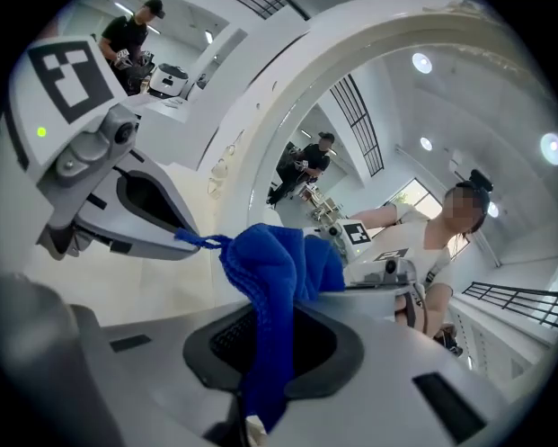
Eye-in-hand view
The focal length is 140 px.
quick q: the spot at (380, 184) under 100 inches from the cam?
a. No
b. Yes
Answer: a. No
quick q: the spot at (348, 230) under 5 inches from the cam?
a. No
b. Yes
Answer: a. No
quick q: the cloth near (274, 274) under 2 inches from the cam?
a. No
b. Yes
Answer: a. No
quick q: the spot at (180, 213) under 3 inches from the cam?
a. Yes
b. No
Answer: b. No
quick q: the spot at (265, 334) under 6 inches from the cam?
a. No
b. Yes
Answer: b. Yes
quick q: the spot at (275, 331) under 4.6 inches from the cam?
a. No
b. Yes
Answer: b. Yes
